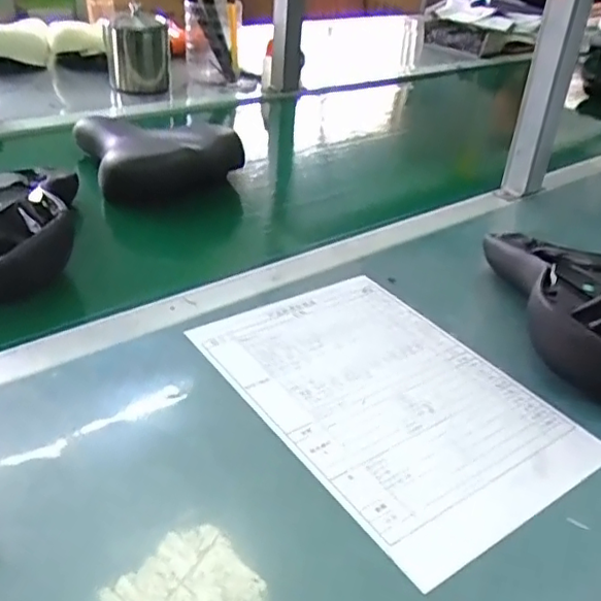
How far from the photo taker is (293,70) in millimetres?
1286

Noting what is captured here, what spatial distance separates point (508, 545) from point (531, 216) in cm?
55.7

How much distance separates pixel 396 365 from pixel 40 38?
1.144m

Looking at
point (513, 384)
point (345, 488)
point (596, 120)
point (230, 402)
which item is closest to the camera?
point (345, 488)

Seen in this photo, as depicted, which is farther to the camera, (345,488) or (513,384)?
(513,384)

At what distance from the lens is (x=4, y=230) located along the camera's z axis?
59.1cm

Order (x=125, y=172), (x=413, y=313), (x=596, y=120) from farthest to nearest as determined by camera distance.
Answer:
(x=596, y=120), (x=125, y=172), (x=413, y=313)

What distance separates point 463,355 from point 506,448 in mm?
115

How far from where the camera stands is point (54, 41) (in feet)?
4.397

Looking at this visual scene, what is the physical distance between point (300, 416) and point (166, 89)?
0.942 m

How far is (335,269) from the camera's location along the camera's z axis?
68.2cm

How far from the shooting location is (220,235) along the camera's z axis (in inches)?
34.84

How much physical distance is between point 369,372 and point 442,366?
0.222ft

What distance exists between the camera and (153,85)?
1.233 meters

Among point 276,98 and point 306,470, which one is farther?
point 276,98

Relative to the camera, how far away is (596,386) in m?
0.532

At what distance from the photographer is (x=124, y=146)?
33.74 inches

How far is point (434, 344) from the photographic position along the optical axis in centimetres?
58.9

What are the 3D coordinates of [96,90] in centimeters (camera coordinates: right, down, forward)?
(-42.4, -43.7, 135.6)

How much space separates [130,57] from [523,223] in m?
0.777

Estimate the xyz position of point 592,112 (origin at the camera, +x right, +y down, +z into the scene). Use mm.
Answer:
(680, -437, 1506)

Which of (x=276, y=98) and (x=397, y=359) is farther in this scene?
(x=276, y=98)

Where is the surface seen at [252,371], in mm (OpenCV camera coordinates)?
(-40, 58, 532)
